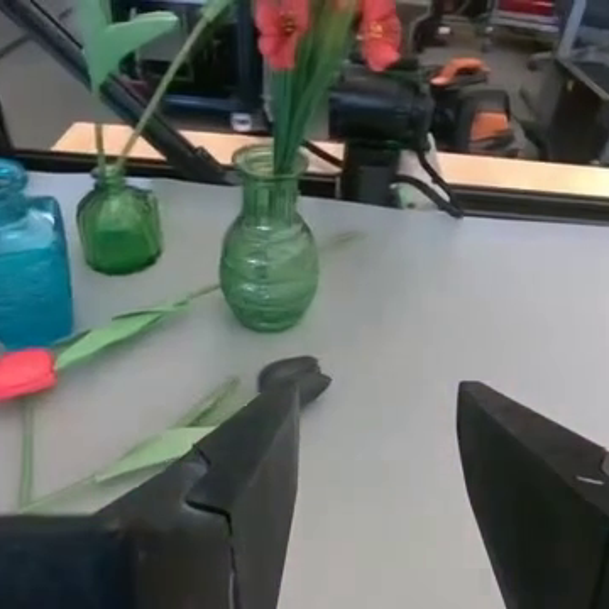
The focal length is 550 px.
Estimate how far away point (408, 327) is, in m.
0.432
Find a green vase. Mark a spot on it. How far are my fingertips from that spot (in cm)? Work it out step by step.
Where the fingertips would meet: pixel (384, 400), depth ≈ 10.9 cm
Green vase: pixel (269, 271), depth ≈ 38.4 cm
Forward = object depth − fingertip depth = 38.4 − 10.9 = 27.5 cm
Right of the fingertips ≈ -5.3 cm
Down from the fingertips ≈ -4.4 cm
Total distance = √(forward² + right² + down²) = √(27.5² + (-5.3)² + (-4.4)²) = 28.3 cm
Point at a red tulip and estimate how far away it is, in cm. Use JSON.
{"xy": [383, 31], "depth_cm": 26.0}
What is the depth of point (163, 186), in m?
0.517
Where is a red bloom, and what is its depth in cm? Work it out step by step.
Location: (17, 374)
Edge pixels: (9, 354), (19, 395)
Size in the image = √((19 − 9)² + (395 − 354)²) = 42 px
True size ≈ 2.7 cm
Depth = focal length × true size ÷ size in the image = 550 × 2.7 ÷ 42 = 35.4 cm
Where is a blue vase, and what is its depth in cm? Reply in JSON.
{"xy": [7, 252], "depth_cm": 32.9}
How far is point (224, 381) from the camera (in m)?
0.380
